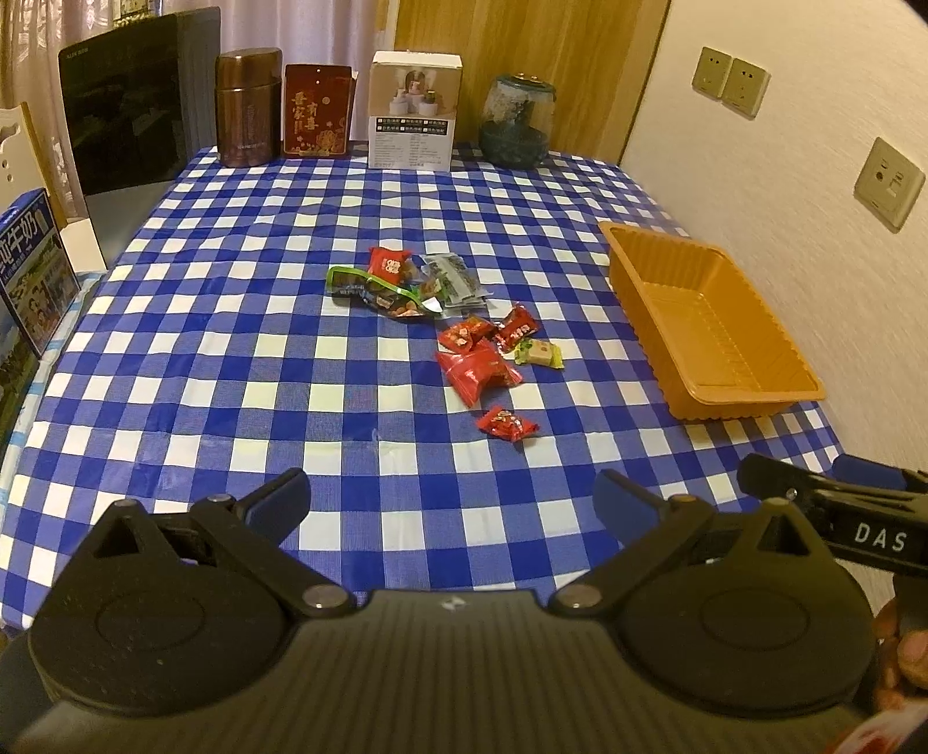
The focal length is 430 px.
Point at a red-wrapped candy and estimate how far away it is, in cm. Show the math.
Pixel: (497, 422)
Opposite edges: (485, 415), (526, 436)
Size in the image = sqrt((526 - 485)^2 + (436 - 415)^2) = 46 px
Physical size ≈ 3.7 cm
Distance from the camera = focal length * physical size / size in the image = 430 * 3.7 / 46 = 34.6 cm
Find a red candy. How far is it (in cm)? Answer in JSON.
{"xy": [481, 368], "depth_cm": 34.5}
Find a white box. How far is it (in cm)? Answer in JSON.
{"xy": [413, 87], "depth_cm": 55.3}
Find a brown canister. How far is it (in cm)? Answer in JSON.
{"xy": [246, 74], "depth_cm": 50.1}
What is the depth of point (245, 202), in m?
0.53
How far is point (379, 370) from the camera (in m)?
0.37
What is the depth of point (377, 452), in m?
0.31
